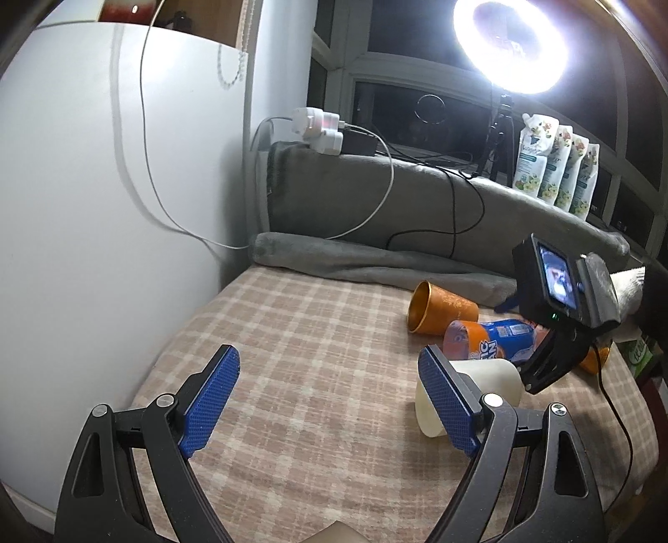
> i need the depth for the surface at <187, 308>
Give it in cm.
Approx. 36.2 cm.
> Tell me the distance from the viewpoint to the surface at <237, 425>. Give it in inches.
Approx. 7.9 in.
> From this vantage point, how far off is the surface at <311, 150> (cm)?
Approx. 39.2 cm.
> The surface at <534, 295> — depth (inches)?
Approx. 6.2 in.
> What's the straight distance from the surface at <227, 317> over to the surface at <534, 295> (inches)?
Approx. 13.7 in.
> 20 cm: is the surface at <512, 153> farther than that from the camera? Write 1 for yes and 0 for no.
1
